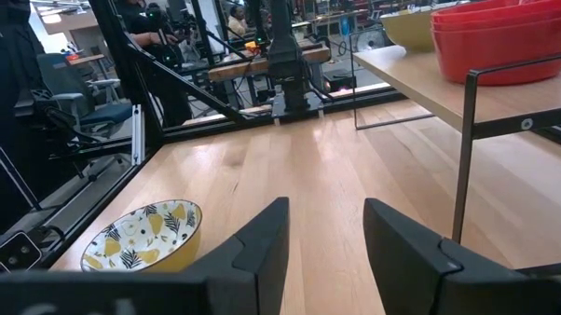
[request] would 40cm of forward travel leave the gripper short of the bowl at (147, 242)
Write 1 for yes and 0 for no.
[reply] 0
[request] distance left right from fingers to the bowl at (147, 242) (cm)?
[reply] 19.3cm left
